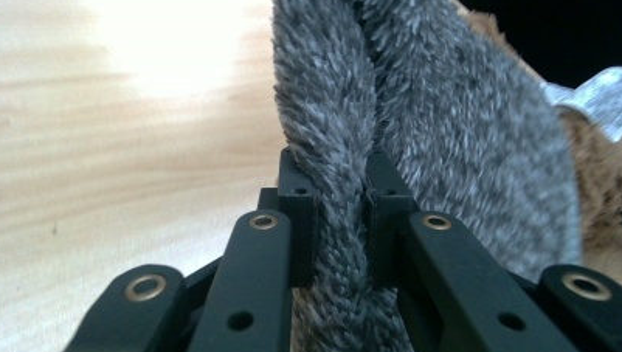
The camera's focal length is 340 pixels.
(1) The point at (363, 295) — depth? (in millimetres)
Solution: I'd say 88 mm.
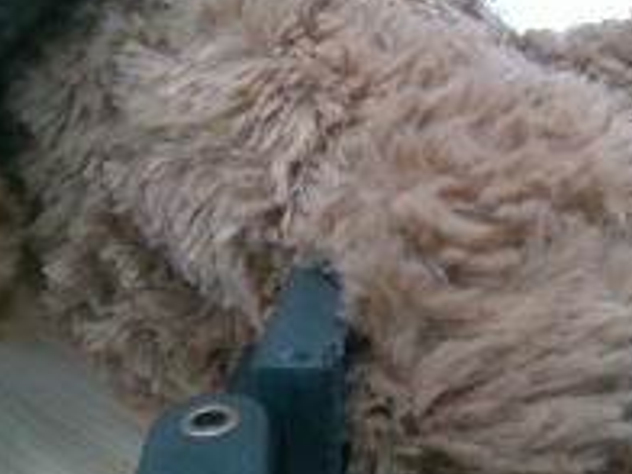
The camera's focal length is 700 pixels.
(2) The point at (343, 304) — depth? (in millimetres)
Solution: I'd say 83 mm.
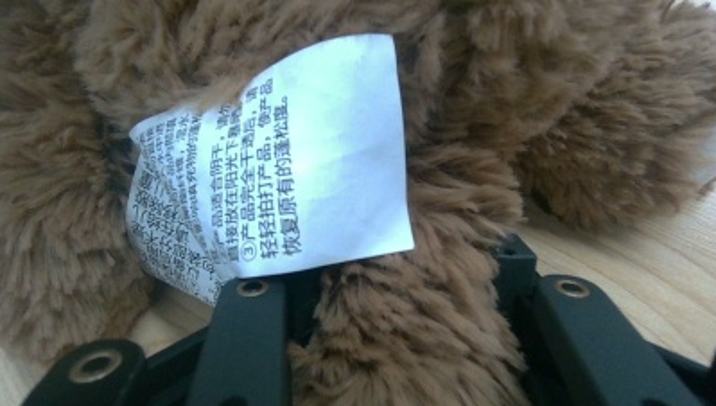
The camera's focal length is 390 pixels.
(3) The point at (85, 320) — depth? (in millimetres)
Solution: I'd say 97 mm.
